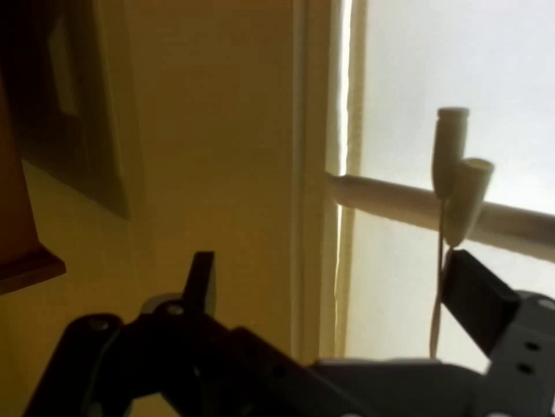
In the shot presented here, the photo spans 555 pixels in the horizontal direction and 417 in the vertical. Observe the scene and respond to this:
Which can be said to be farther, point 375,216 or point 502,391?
point 375,216

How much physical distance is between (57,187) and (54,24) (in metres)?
0.203

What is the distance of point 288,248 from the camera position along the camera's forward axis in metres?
0.229

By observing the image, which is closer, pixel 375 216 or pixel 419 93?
pixel 419 93

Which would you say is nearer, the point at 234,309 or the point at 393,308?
the point at 393,308

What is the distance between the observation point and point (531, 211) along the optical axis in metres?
0.151

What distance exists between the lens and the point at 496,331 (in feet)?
0.432

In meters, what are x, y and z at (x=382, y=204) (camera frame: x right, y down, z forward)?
(0.046, -0.002, 0.190)

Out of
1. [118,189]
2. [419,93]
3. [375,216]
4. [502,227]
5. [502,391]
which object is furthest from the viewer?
[118,189]

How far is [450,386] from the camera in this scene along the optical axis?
0.294ft

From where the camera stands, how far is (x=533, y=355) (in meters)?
0.091

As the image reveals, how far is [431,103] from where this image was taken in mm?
177

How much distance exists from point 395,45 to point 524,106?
0.185 ft

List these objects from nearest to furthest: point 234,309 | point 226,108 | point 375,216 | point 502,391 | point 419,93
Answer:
point 502,391 < point 419,93 < point 375,216 < point 226,108 < point 234,309

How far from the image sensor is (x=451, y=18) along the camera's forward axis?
0.540ft

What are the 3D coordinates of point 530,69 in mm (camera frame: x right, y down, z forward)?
(87, -48, 152)

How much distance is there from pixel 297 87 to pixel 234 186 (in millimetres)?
73

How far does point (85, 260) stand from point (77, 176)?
11.7 centimetres

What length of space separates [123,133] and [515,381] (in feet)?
1.136

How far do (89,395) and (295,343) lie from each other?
177 mm

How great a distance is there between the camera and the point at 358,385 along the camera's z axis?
3.45 inches

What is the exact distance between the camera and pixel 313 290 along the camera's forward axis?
0.231 metres

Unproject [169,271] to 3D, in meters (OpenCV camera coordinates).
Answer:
(-0.085, 0.049, 0.327)
